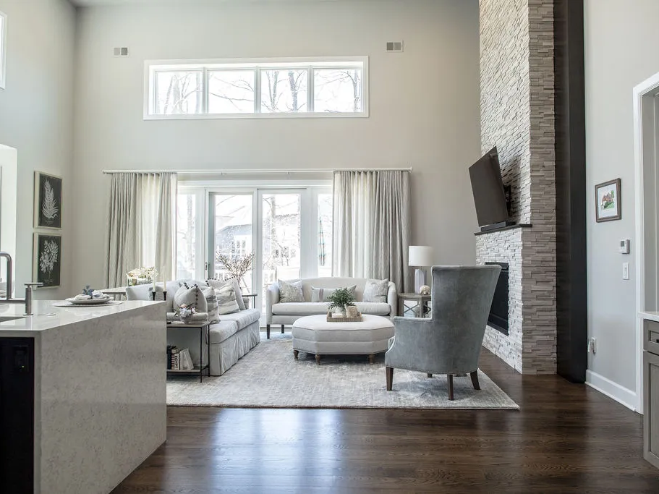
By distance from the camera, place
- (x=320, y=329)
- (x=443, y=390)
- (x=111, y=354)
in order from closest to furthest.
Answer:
(x=111, y=354)
(x=443, y=390)
(x=320, y=329)

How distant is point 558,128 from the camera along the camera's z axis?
412 cm

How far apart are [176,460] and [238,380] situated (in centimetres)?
158

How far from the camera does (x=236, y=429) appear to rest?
9.50 ft

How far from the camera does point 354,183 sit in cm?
685

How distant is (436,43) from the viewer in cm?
684

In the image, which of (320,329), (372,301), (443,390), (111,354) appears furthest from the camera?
(372,301)

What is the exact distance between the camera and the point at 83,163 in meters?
7.23

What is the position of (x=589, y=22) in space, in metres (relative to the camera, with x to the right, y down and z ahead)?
(2.35, -2.03, 3.80)

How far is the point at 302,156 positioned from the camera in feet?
22.9

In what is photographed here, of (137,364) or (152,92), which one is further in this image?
(152,92)

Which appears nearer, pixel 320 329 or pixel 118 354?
pixel 118 354

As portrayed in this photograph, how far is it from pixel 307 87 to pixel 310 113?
1.48 feet

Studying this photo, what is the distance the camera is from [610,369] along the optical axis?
11.4ft

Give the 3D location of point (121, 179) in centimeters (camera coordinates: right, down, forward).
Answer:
(-336, -109, 707)

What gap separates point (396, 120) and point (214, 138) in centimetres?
298

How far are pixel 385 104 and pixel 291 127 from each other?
156 centimetres

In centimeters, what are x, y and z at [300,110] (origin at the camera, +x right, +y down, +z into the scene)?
(-47, -224, 706)

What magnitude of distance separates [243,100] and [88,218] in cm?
321

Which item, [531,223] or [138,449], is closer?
[138,449]

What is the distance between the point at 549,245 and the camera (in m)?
4.16

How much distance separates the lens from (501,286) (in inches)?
194

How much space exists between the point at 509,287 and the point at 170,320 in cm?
355
